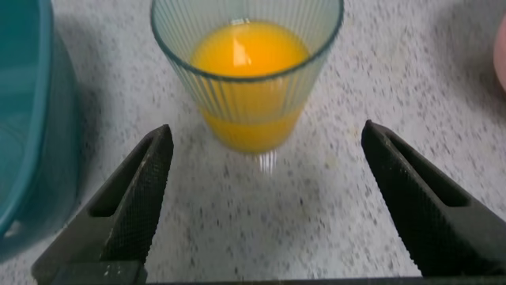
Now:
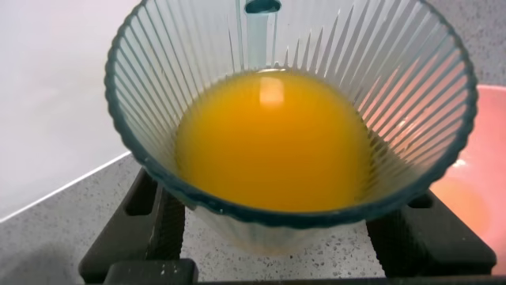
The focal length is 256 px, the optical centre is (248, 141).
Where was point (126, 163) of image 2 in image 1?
out of view
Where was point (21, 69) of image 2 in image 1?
out of view
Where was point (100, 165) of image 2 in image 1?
out of view
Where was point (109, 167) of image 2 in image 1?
out of view
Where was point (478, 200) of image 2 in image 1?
out of view
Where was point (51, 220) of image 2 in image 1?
out of view
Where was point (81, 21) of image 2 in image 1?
out of view
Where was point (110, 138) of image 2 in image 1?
out of view
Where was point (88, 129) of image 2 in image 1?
out of view
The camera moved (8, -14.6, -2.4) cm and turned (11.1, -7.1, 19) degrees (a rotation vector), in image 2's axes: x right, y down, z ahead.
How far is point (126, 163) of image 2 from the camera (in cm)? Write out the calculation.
Match in image 1: out of view, so can't triangulate
Depth ≈ 35.1 cm
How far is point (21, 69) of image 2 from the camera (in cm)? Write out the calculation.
Match in image 1: out of view, so can't triangulate
Depth ≈ 23.6 cm
